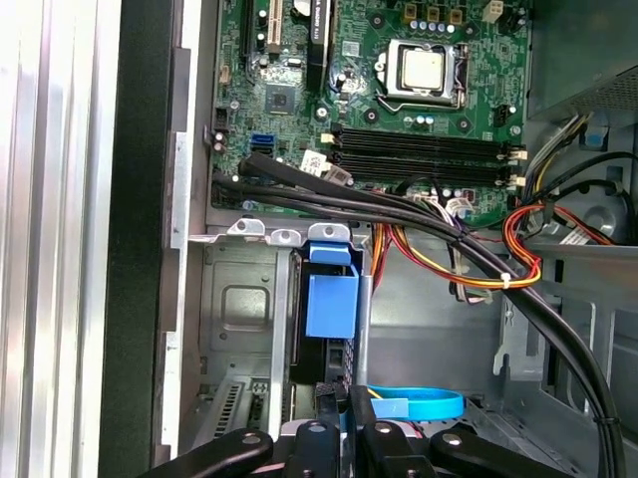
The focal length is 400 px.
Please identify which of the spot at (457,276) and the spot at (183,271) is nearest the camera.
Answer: The spot at (183,271)
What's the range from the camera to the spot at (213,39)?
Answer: 288 mm
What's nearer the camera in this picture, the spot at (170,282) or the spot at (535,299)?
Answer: The spot at (170,282)
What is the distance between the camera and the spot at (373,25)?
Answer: 305 mm
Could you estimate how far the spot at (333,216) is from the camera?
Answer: 237 mm
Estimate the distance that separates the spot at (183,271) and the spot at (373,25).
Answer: 255 mm
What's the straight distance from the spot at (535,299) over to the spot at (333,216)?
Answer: 129 mm
